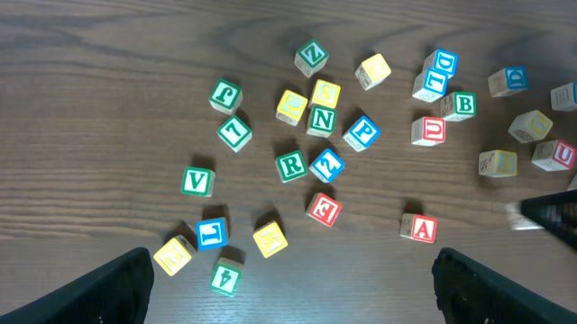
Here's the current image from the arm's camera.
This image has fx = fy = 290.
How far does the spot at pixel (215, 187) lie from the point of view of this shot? about 36.1 cm
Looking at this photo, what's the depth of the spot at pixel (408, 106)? about 40.0 cm
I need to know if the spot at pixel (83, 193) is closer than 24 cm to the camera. no
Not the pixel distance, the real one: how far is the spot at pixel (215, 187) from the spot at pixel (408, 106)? about 27.9 cm
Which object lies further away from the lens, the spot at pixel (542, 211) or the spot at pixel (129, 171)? the spot at pixel (129, 171)
